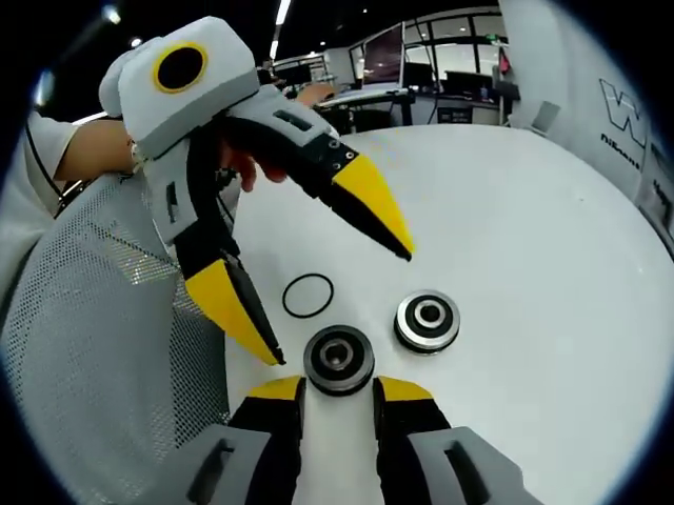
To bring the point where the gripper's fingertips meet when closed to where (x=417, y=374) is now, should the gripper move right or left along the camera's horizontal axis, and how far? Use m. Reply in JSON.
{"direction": "right", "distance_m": 0.044}

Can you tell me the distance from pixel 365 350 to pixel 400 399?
47 millimetres

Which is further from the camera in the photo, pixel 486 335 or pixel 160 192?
pixel 486 335

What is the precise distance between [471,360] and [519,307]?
6.5 centimetres

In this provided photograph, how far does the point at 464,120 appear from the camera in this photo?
1.431m

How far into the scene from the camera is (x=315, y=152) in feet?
0.281

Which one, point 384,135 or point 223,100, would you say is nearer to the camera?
point 223,100

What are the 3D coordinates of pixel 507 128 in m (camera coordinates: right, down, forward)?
(0.617, -0.518, 0.528)

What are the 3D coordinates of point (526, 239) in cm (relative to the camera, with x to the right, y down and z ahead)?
(20.0, -3.2, 17.8)

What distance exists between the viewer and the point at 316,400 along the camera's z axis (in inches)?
4.82

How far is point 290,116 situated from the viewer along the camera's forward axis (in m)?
0.091

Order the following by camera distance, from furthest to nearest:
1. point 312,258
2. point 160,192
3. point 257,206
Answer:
point 257,206
point 312,258
point 160,192

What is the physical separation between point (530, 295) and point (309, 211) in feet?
0.827

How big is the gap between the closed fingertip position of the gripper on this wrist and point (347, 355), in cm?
1.3

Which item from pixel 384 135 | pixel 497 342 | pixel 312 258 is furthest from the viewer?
pixel 384 135

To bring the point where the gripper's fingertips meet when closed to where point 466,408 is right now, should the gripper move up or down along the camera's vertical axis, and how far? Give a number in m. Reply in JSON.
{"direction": "down", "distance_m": 0.023}

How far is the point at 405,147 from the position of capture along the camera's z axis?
38.2 cm

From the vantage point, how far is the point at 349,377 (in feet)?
0.371

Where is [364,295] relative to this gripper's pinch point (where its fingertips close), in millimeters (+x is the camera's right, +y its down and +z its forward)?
(15, -41, 45)

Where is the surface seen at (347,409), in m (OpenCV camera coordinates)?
(0.004, 0.085, 0.116)

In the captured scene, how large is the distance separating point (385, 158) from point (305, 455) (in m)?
0.408

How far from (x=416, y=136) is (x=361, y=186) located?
18.89 inches

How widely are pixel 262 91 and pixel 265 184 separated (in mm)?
276

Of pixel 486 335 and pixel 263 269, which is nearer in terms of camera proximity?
pixel 486 335

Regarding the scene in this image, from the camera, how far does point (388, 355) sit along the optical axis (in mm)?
136

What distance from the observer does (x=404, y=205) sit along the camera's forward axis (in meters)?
0.242

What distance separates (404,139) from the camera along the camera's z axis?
1.393 ft
